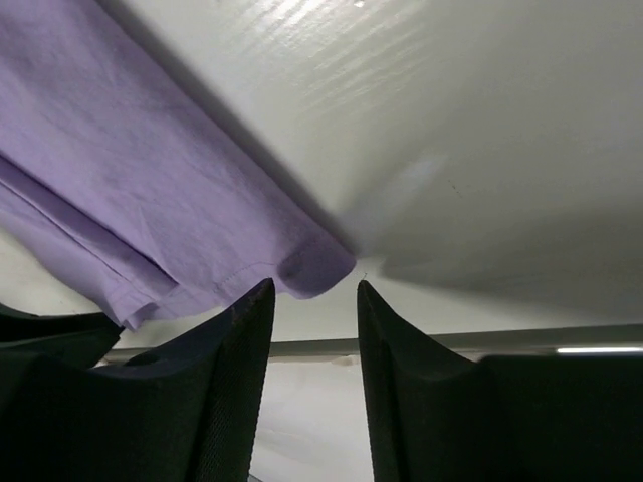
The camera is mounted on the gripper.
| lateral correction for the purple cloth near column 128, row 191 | Left: 79mm. |
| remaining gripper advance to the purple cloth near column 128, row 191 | 38mm. |
